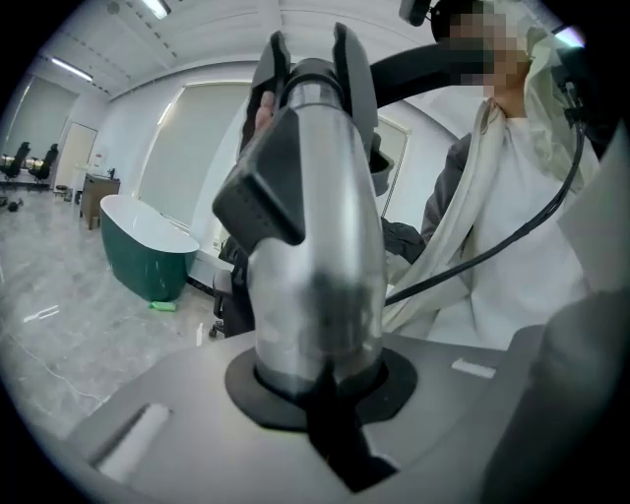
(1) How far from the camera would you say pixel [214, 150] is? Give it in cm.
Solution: 135.6cm.
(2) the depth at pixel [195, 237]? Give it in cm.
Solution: 129.6cm.
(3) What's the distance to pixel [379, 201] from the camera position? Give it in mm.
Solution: 1480mm.
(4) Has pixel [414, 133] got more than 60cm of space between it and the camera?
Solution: Yes.
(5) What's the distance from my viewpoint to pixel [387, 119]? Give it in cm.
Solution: 132.7cm.
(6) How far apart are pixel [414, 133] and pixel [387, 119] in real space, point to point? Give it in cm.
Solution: 39.4cm.
